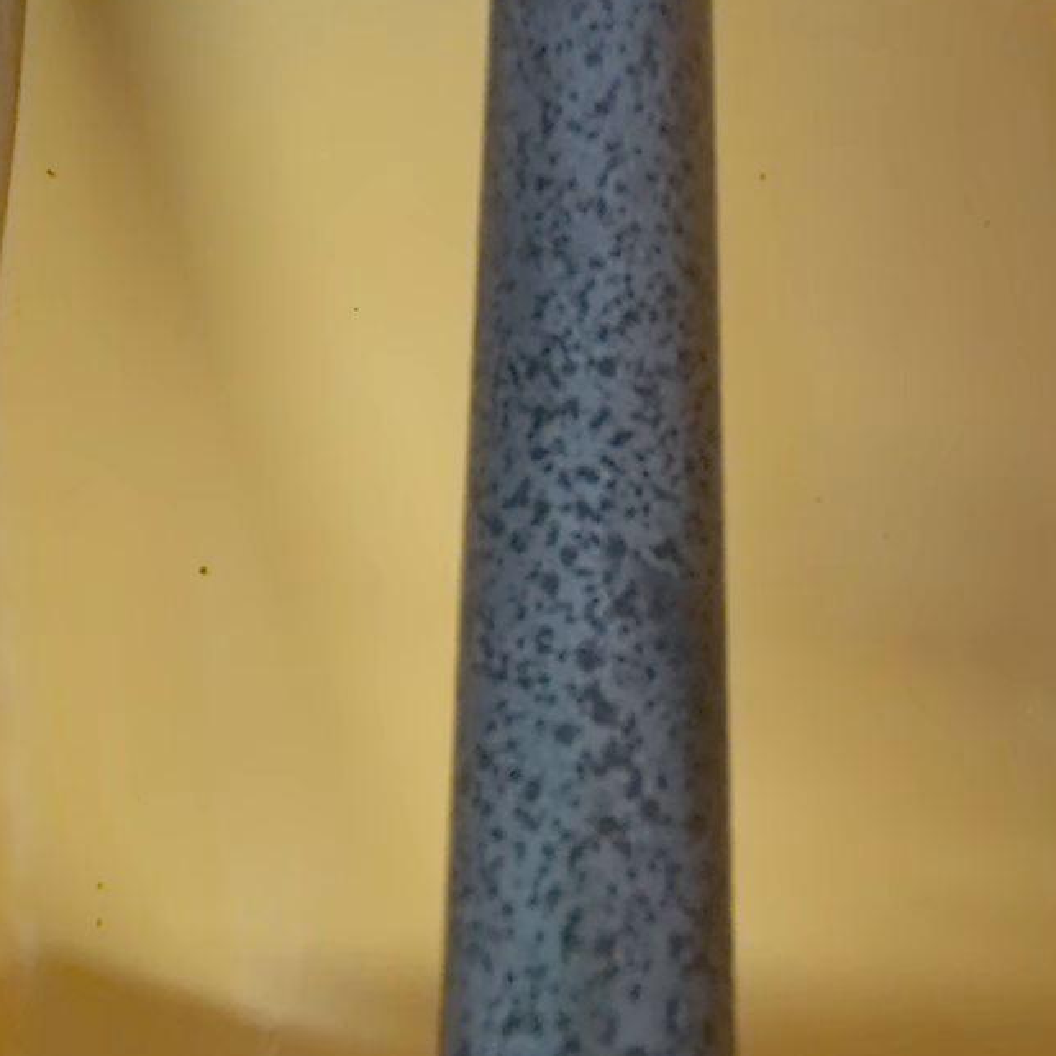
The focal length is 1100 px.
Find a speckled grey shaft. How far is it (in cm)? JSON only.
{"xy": [589, 1001], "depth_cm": 7.1}
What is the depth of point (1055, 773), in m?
0.149
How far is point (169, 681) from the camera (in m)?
0.191
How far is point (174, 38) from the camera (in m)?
0.202
